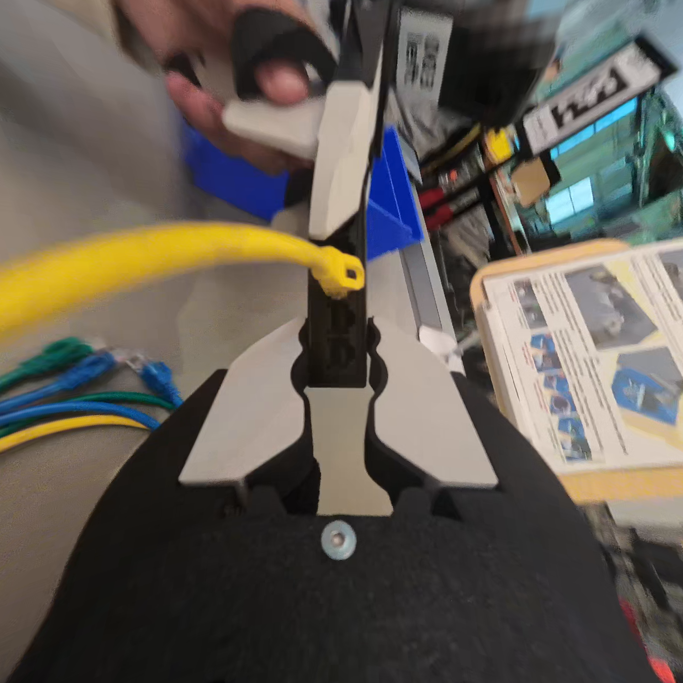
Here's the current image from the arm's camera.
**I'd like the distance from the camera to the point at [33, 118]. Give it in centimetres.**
Roughly 20.4 centimetres from the viewpoint.

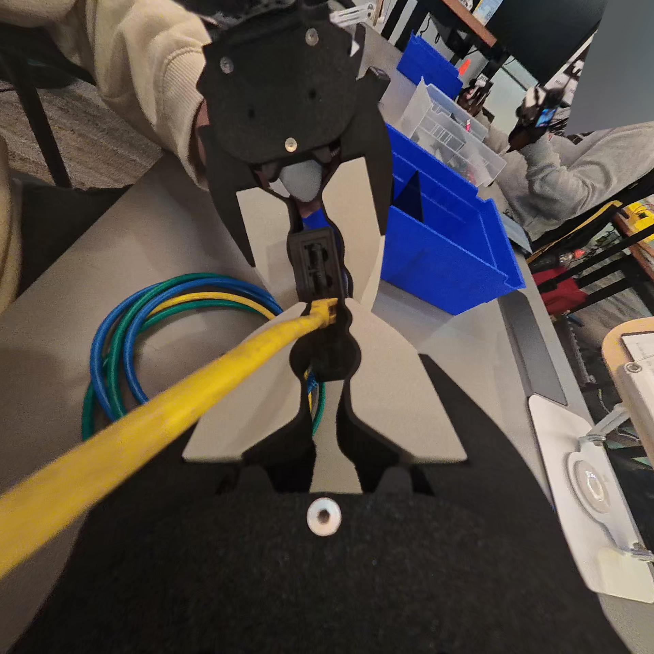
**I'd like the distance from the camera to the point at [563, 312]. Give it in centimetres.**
Roughly 221.7 centimetres from the viewpoint.

